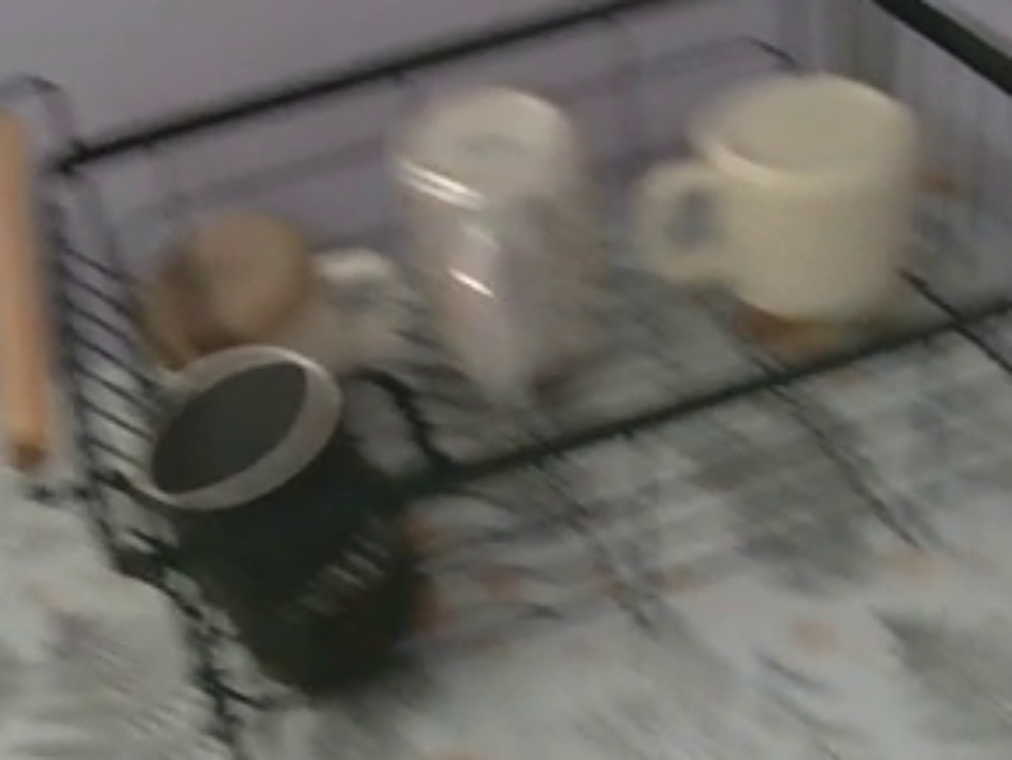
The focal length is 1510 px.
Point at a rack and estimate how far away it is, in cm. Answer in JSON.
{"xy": [656, 481], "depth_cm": 70.7}
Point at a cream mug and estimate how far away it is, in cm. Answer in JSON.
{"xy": [772, 215], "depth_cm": 71.4}
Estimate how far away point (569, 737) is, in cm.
60.1
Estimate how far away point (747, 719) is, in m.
0.592
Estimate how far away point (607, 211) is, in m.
0.904
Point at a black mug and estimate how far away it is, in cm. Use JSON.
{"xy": [274, 495], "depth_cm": 53.3}
